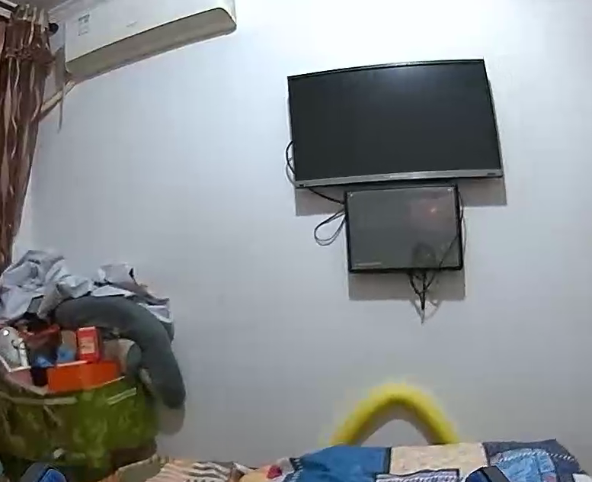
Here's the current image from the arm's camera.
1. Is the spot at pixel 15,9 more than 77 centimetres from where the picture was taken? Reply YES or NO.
YES.
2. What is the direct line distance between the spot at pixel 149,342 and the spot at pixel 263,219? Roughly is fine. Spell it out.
Sixty-three centimetres.
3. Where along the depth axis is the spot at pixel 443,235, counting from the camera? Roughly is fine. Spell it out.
One hundred fifty-three centimetres.
